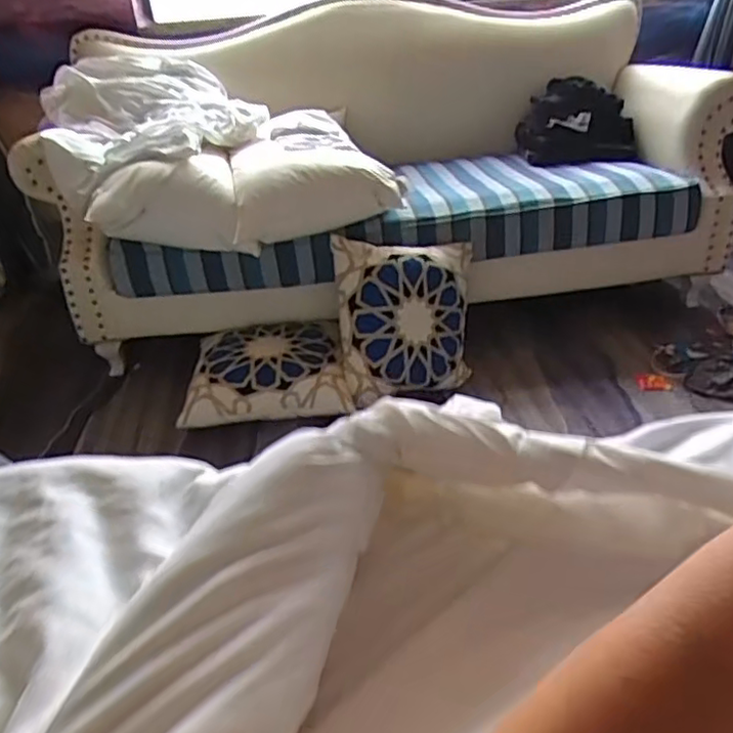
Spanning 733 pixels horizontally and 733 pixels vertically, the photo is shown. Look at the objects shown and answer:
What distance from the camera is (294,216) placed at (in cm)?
161.4

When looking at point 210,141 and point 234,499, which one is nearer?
point 234,499

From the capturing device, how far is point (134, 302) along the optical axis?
1670mm

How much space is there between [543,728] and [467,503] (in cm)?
33.6

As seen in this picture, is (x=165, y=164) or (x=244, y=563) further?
(x=165, y=164)

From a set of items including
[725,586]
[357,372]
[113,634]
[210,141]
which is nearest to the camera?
[725,586]

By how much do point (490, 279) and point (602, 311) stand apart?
0.38 metres

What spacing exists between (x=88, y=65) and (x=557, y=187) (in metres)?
1.46

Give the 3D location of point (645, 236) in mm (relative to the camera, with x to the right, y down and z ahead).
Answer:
(736, -342, 1718)

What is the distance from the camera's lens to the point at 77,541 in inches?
18.43

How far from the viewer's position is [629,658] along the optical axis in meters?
0.19

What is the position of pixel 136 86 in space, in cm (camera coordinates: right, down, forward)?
(-69.0, -84.0, 195.4)

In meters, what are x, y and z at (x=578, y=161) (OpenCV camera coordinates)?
(0.643, -0.621, 1.971)

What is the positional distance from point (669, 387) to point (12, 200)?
2186 millimetres

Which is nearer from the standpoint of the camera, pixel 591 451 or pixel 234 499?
pixel 234 499

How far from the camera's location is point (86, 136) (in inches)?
73.05

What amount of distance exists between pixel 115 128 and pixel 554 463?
1.81 m

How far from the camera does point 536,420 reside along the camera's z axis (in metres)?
1.55

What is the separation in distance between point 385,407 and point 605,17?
2336mm

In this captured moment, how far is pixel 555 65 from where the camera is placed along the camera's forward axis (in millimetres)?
2544

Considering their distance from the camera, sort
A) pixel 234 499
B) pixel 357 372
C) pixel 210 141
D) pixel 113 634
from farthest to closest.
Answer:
1. pixel 210 141
2. pixel 357 372
3. pixel 234 499
4. pixel 113 634

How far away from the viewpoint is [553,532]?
490mm

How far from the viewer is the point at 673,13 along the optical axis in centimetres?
234.2
